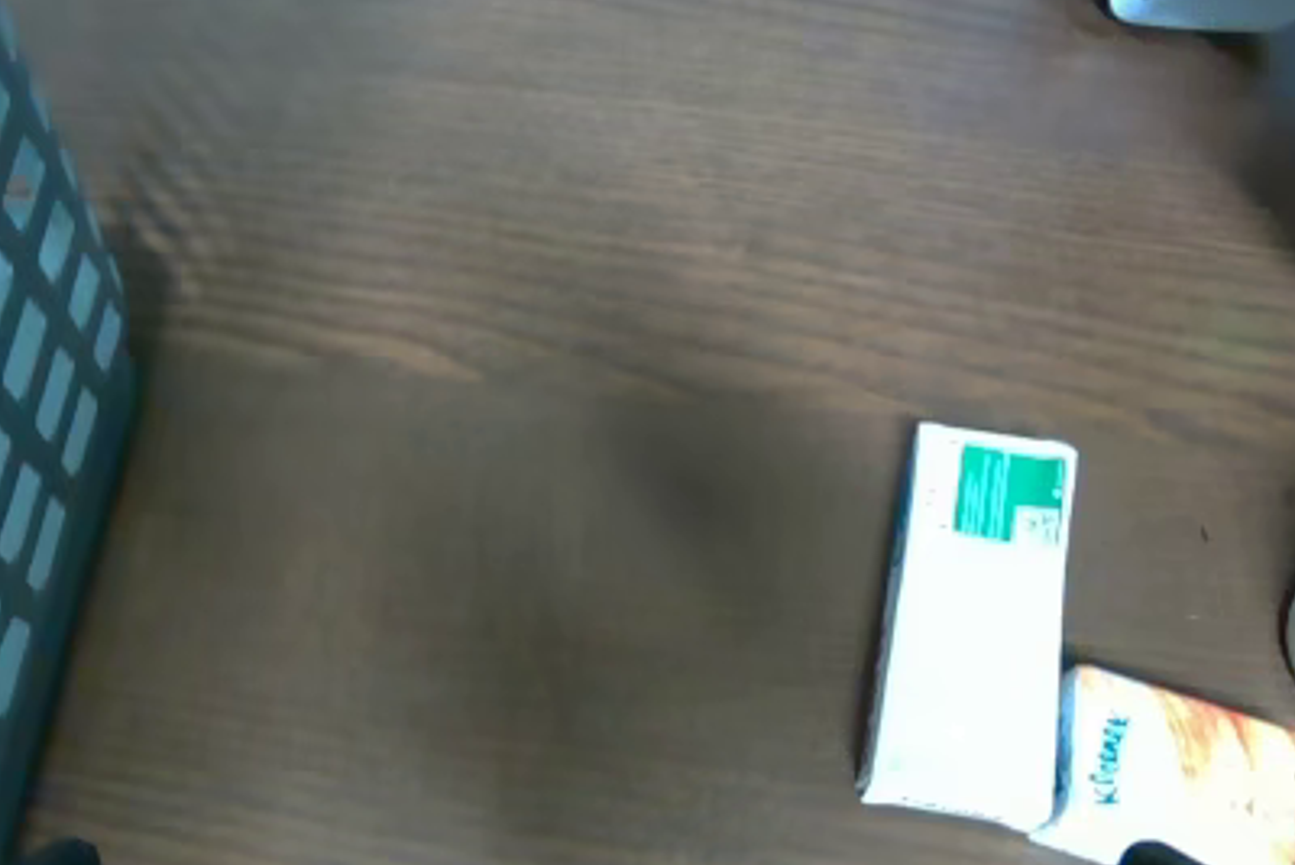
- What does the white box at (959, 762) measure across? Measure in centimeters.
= 5.2
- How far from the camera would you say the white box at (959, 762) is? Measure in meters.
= 0.300
